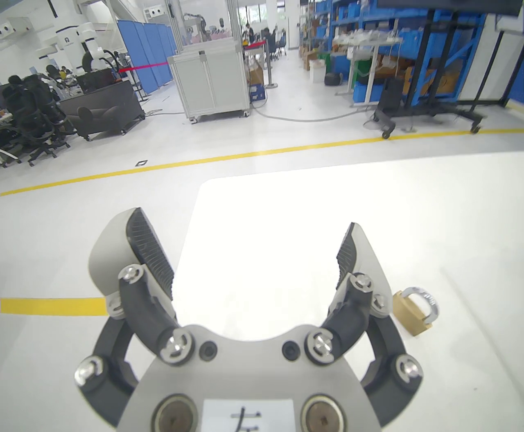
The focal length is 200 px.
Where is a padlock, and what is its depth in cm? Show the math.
Position in the image: (411, 313)
Edges: (403, 291), (429, 328)
Size in the image = sqrt((429 - 403)**2 + (328 - 291)**2) = 45 px
Physical size ~ 4.5 cm
Distance from the camera = focal length * physical size / size in the image = 200 * 4.5 / 45 = 20.0 cm
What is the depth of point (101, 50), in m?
2.629
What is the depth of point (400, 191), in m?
0.376
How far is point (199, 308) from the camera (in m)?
0.271
